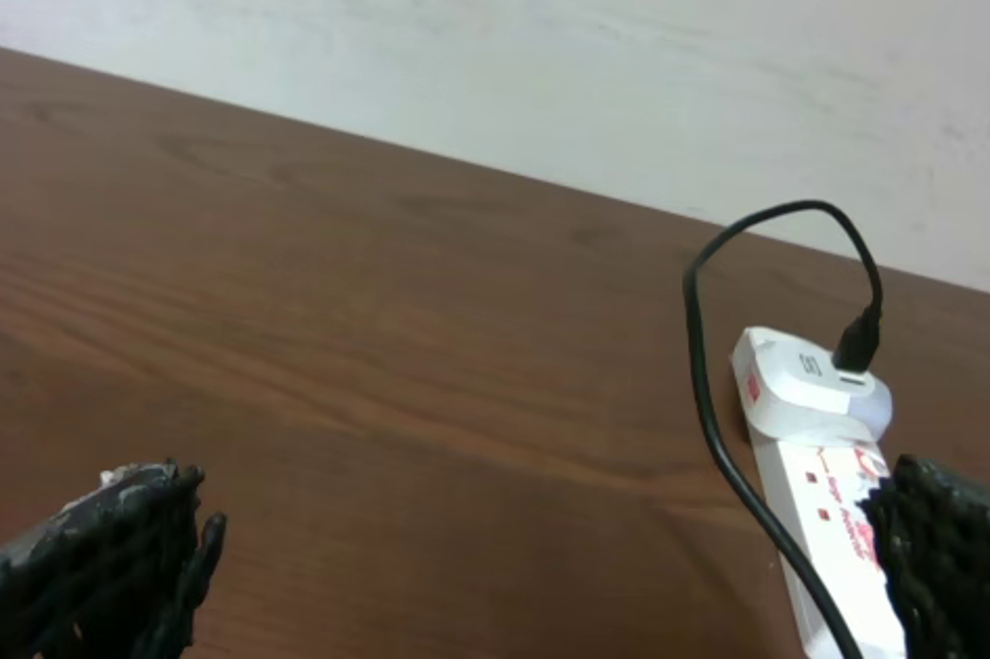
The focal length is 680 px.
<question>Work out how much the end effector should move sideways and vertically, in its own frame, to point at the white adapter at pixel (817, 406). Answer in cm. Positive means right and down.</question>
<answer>[+13.9, +11.9]</answer>
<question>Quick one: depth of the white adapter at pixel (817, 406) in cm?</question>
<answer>32.5</answer>
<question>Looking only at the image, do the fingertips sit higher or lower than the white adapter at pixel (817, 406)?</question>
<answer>lower</answer>
